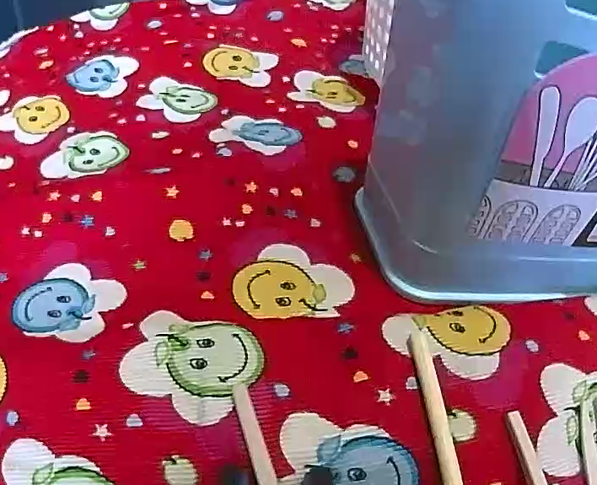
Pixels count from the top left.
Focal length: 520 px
Can you see the wooden chopstick? Answer yes or no.
Answer: Yes.
Point to the worktop.
Answer: (88, 210)
Which of the blue box at (586, 92) or the spot at (465, 191) is the shorter distance from the camera?
Answer: The blue box at (586, 92).
I'm trying to figure out if the blue holder at (545, 22) or the spot at (453, 105) is closer to the camera. Which?
Answer: The blue holder at (545, 22).
